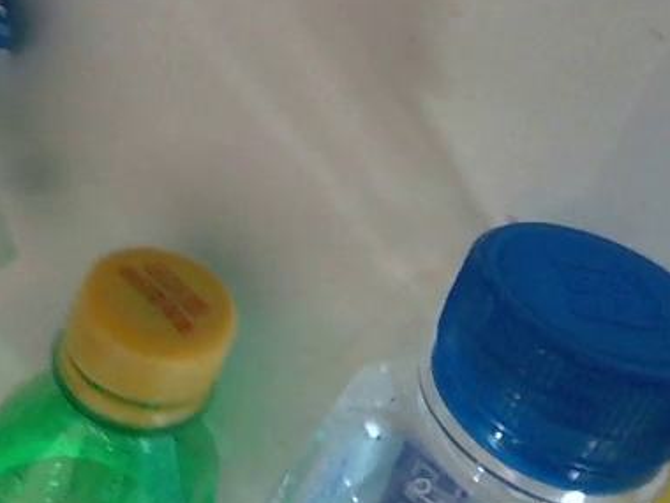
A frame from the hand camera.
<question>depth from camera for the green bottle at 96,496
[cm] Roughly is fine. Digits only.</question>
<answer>13</answer>
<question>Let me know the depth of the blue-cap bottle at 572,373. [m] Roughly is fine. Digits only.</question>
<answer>0.08</answer>
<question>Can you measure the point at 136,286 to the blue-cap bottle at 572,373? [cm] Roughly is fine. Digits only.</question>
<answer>8</answer>
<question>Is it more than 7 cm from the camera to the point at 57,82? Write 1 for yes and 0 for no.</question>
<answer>1</answer>
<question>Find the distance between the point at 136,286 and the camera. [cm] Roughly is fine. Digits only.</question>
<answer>13</answer>
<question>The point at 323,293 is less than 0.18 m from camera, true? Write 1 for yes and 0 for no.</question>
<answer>1</answer>
